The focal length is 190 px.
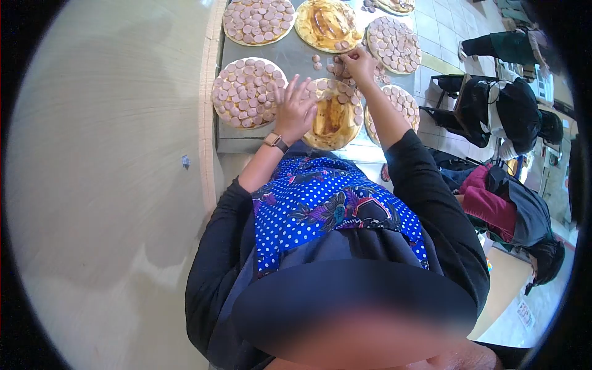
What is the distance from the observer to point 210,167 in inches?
20.96

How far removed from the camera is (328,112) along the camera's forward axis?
0.481m

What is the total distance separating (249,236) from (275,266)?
0.220 ft

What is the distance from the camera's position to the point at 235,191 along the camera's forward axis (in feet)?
1.274

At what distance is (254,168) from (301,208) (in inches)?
7.56

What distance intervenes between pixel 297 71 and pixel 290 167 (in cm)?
27.2

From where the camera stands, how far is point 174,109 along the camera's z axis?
0.320 metres

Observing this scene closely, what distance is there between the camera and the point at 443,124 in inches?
47.78

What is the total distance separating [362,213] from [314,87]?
380 millimetres

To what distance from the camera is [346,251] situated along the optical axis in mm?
212

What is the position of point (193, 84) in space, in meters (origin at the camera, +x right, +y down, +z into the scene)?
(-0.253, -0.245, 0.374)

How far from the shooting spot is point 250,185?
384 millimetres

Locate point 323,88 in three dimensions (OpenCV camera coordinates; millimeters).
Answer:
(76, -254, 461)

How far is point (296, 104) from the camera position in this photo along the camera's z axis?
1.278 ft

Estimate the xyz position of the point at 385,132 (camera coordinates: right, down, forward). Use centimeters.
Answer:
(19.5, -11.0, 36.9)

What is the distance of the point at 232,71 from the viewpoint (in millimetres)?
427

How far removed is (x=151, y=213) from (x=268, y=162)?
266 millimetres
